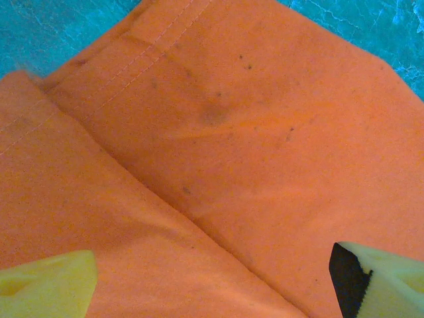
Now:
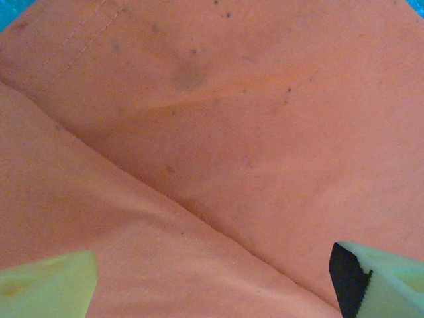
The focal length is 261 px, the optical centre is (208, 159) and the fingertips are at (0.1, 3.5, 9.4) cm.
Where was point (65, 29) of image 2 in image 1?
[115, 68]
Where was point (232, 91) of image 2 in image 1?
[245, 128]
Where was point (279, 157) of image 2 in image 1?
[279, 185]
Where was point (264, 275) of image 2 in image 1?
[258, 289]
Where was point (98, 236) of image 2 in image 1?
[119, 246]
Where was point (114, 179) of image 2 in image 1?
[139, 195]
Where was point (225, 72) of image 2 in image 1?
[242, 113]
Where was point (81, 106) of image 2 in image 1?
[120, 133]
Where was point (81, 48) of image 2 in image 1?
[125, 83]
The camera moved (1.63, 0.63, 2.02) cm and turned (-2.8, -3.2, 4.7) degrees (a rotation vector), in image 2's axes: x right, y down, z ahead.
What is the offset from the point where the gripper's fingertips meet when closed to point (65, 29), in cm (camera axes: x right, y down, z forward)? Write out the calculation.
Match in image 1: (115, 68)
Lens distortion: small
Corrected for the turn = (115, 68) rotated by (2.8, 3.2, -4.7) degrees = (122, 63)
Disparity in x = 122 - 65 = 57 px
Pixels from centre = 122 - 208 = -86 px
Depth = (focal length × move right - pixels from centre × move ahead) / disparity = (261 × 1.63 - (-86) × 2.02) / 57 = (425.43 - (-173.72)) / 57 = 599.15 / 57 = 10.5 cm
Right of the camera = (x - centre x) × depth / focal length = (65 - 208) × 10.5 / 261 = -5.8 cm
Down from the camera = (y - centre y) × depth / focal length = (29 - 159) × 10.5 / 261 = -5.2 cm
Offset = (right, down, depth) - fingertips = (-5.8, -5.2, 10.5) - (0.1, 3.5, 9.4) = (-5.9, -8.7, 1.1) cm
Between the fingers? no
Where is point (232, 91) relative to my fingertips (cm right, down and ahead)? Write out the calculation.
Match in image 1: (245, 128)
Lens distortion: small
Corrected for the turn = (245, 128) rotated by (2.8, 3.2, -4.7) degrees = (257, 111)
Disparity in x = 257 - 232 = 25 px
Pixels from centre = 257 - 208 = 49 px
Depth = (focal length × move right - pixels from centre × move ahead) / disparity = (261 × 1.63 - 49 × 2.02) / 25 = (425.43 - 98.98) / 25 = 326.45 / 25 = 13.1 cm
Right of the camera = (x - centre x) × depth / focal length = (232 - 208) × 13.1 / 261 = 1.2 cm
Down from the camera = (y - centre y) × depth / focal length = (91 - 159) × 13.1 / 261 = -3.4 cm
Offset = (right, down, depth) - fingertips = (1.2, -3.4, 13.1) - (0.1, 3.5, 9.4) = (1.1, -6.9, 3.7) cm
Between the fingers? no
